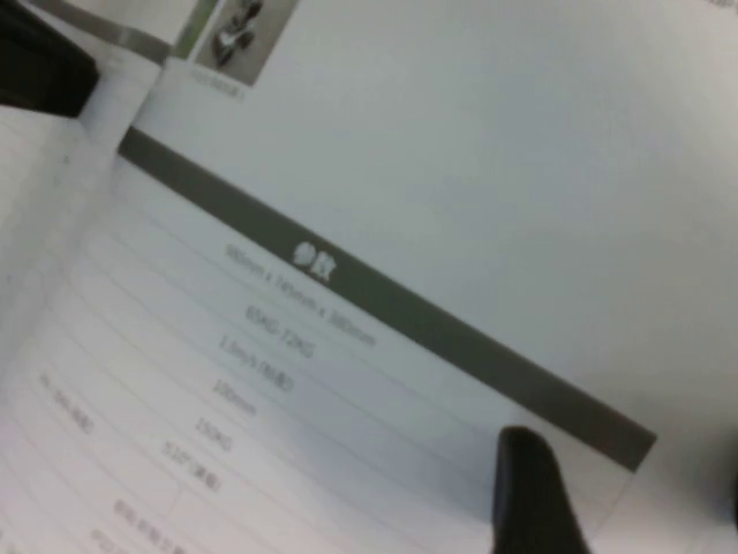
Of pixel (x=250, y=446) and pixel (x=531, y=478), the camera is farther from pixel (x=250, y=446).
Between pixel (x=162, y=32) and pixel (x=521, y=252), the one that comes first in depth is pixel (x=521, y=252).
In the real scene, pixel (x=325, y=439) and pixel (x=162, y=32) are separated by 13.5 centimeters, point to point.
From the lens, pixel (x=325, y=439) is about 16.0 centimeters away.
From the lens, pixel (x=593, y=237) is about 14.4 centimeters away.
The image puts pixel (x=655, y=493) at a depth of 13.4 centimeters.
